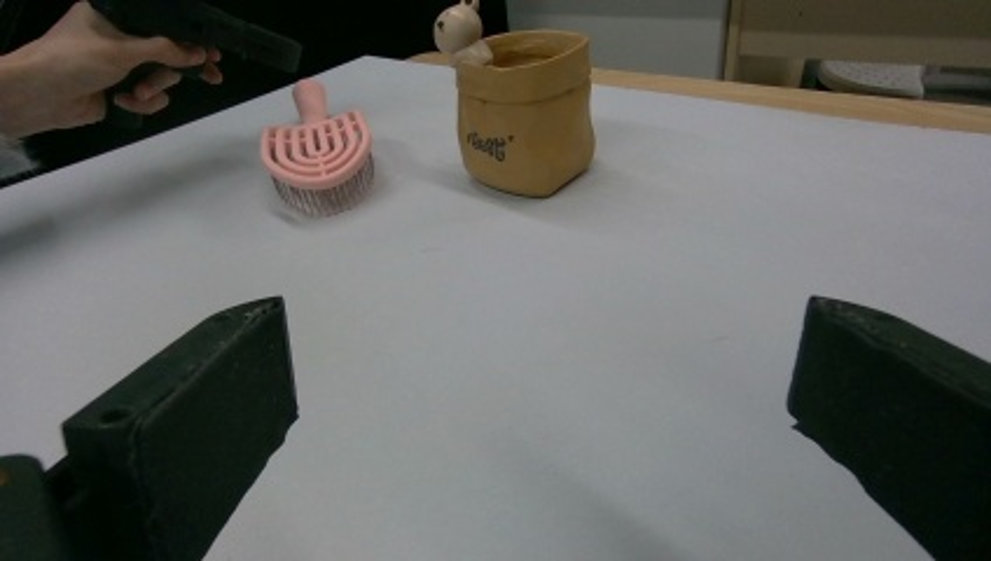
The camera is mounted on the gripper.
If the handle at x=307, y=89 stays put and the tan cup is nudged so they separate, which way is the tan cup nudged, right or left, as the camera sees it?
right
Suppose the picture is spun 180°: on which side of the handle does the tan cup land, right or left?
left
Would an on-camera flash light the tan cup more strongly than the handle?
yes
